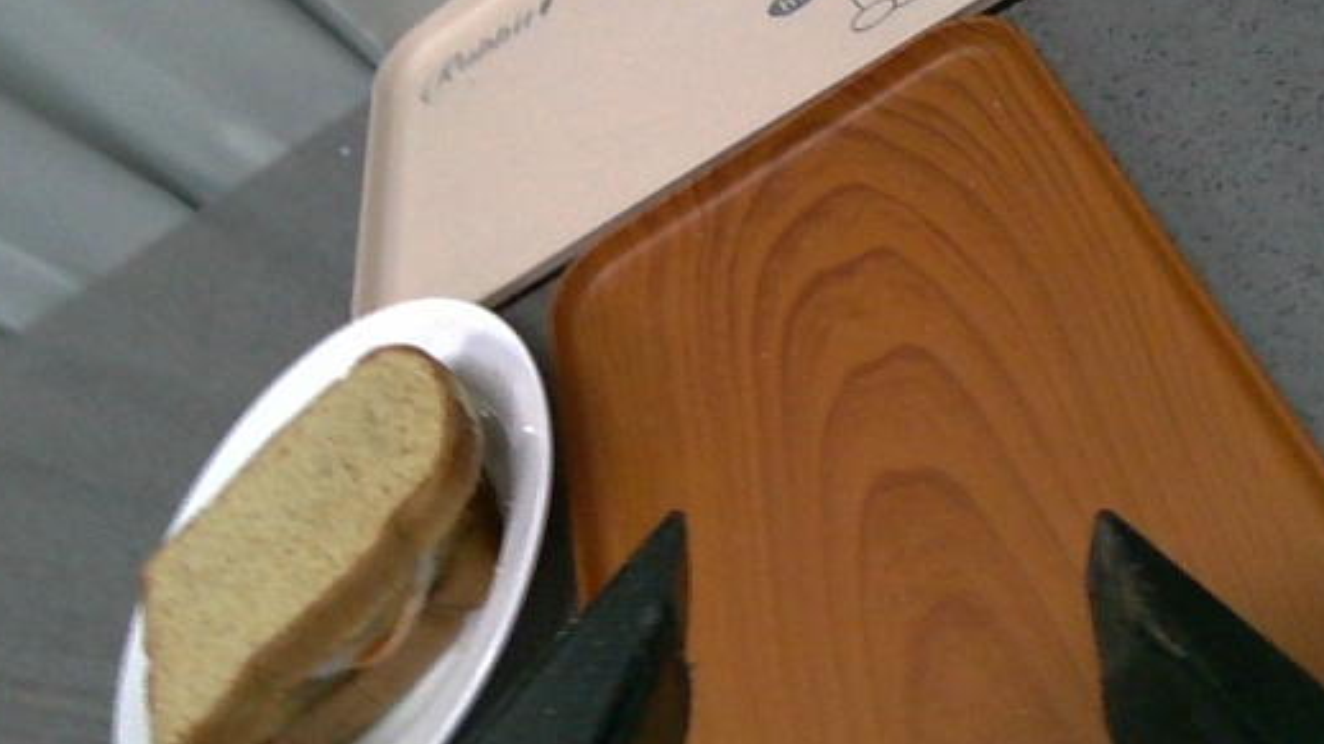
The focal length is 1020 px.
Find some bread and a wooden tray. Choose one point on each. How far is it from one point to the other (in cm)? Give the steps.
Bread: at (302, 556), depth ≈ 33.4 cm
Wooden tray: at (911, 338), depth ≈ 33.9 cm
Difference across the image ≈ 21.3 cm
Depth difference = 33.9 − 33.4 = 0.5 cm
Straight-line distance = √(difference across the image² + depth difference²) = √(21.3² + 0.5²) = 21.3 cm
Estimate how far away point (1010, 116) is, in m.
0.368
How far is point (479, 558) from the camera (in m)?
0.359
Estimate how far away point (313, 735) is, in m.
0.347
